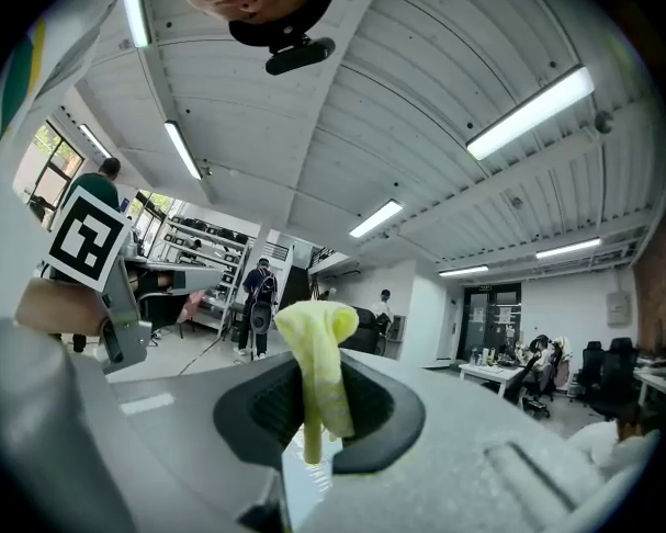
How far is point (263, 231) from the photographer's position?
11.754ft

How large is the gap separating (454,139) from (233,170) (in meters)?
2.766

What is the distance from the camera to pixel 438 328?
383.8 centimetres

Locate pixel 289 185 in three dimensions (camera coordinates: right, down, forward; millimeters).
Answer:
(-678, -1265, 2372)

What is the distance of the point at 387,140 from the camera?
4.724 ft

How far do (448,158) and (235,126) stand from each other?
8.201 feet

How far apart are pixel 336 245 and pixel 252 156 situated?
2.707 metres

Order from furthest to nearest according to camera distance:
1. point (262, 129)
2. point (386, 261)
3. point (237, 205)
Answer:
1. point (386, 261)
2. point (237, 205)
3. point (262, 129)

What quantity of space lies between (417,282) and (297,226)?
10.473 feet

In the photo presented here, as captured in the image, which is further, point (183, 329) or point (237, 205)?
point (237, 205)

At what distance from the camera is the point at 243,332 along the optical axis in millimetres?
2239

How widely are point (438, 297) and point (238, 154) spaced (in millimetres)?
5268

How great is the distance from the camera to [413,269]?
3.810m

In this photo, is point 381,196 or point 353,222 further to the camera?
point 353,222

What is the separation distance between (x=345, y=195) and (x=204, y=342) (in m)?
3.250

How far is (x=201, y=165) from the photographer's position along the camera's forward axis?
2.144 meters

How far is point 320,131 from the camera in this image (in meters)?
1.484

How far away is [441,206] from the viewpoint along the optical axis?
204.3 centimetres

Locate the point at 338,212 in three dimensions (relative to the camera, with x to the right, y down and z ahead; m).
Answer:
(0.106, -1.009, 2.974)

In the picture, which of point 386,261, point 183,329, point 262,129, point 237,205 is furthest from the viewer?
point 386,261

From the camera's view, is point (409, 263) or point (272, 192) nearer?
point (272, 192)

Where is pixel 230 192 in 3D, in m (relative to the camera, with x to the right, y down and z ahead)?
(-2.134, -1.570, 2.943)

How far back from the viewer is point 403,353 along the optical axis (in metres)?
3.354
